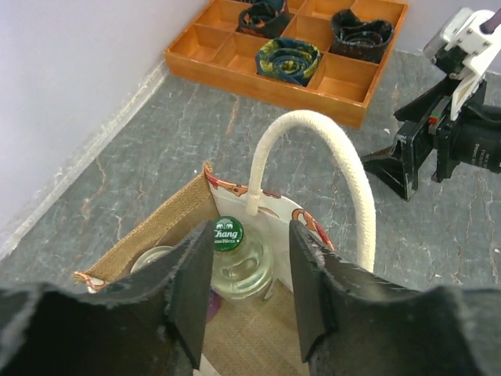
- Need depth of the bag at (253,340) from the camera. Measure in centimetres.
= 33
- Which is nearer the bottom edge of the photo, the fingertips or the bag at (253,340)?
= the bag at (253,340)
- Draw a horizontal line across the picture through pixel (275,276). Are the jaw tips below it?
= no
